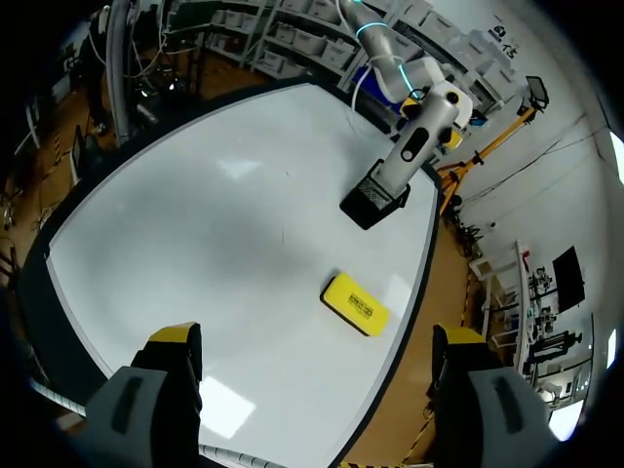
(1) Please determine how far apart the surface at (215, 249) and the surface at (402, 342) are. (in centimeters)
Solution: My estimate is 34.8 centimeters.
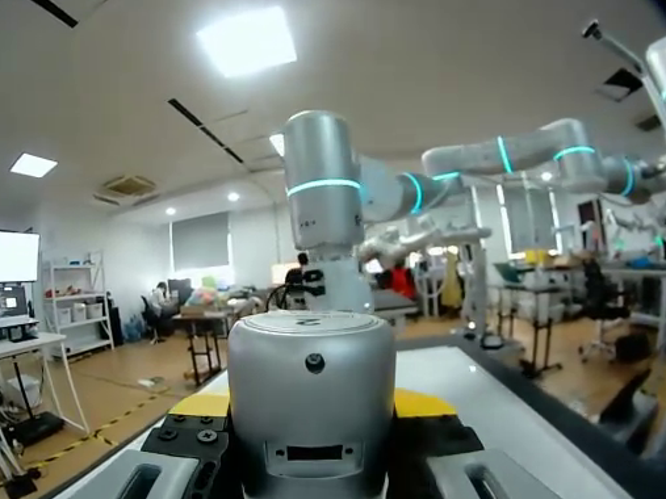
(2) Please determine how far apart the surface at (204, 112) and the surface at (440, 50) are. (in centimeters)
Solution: My estimate is 221.4 centimeters.
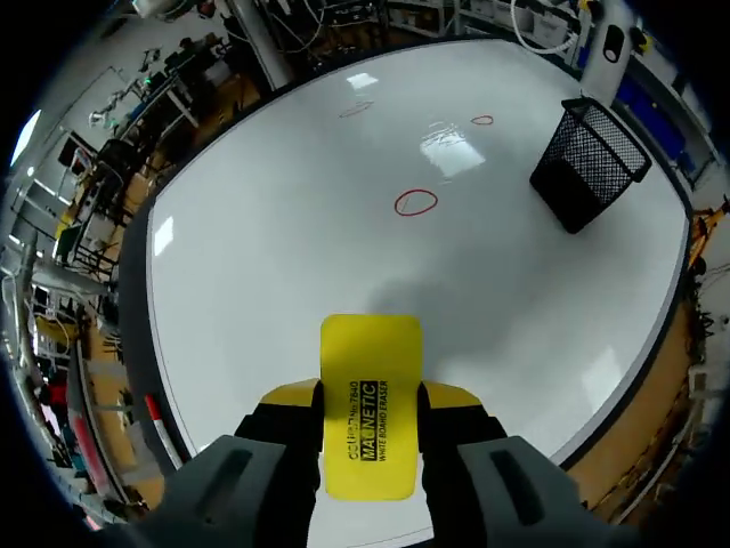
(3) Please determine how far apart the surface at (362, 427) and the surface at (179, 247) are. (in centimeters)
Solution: My estimate is 31.2 centimeters.
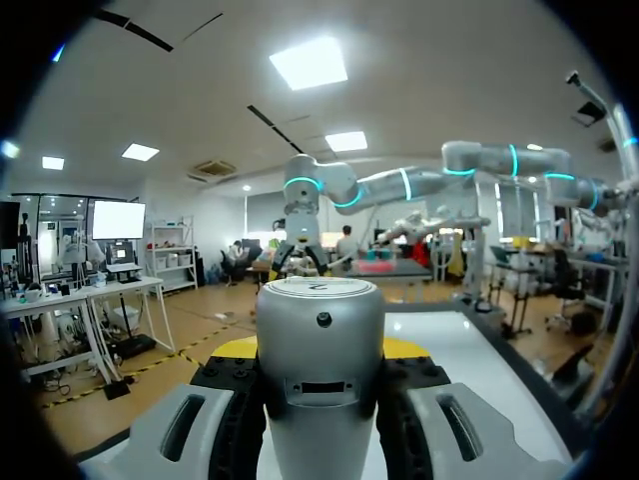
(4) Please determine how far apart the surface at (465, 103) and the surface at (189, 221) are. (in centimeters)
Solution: My estimate is 575.5 centimeters.
